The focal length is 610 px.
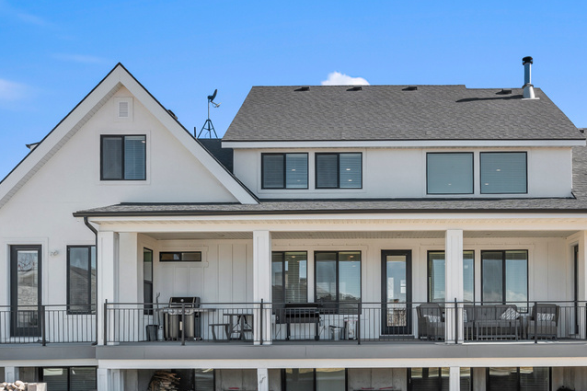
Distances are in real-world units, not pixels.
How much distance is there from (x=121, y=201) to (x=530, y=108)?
11276 mm

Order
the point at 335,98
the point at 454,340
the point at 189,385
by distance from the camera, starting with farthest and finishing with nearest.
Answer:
the point at 335,98 > the point at 189,385 > the point at 454,340

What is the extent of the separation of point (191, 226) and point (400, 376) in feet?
20.3

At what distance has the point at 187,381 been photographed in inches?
597

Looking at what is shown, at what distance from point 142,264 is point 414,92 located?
9.37 meters

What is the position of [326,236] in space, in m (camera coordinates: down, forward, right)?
(1.06, 15.54, 0.84)

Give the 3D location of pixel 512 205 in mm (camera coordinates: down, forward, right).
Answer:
(216, 13262, 4889)

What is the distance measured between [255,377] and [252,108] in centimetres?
767

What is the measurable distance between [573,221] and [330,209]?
17.5 ft

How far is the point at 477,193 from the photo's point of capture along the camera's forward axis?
15.2 meters

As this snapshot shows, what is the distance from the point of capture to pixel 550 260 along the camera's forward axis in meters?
15.0

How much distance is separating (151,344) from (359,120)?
25.8ft

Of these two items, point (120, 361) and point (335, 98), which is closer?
point (120, 361)

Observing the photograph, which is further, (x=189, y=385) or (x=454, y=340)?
(x=189, y=385)

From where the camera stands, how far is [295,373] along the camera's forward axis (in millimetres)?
14876

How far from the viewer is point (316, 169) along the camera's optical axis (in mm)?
16002

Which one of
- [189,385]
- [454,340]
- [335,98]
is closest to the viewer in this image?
[454,340]

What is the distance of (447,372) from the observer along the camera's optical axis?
48.5 feet

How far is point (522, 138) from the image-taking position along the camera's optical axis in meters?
15.1

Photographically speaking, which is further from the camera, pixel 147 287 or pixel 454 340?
pixel 147 287

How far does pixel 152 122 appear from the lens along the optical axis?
51.5ft

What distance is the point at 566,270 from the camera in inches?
585

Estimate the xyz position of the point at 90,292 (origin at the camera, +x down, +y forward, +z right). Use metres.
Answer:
(2.36, 15.38, -4.88)
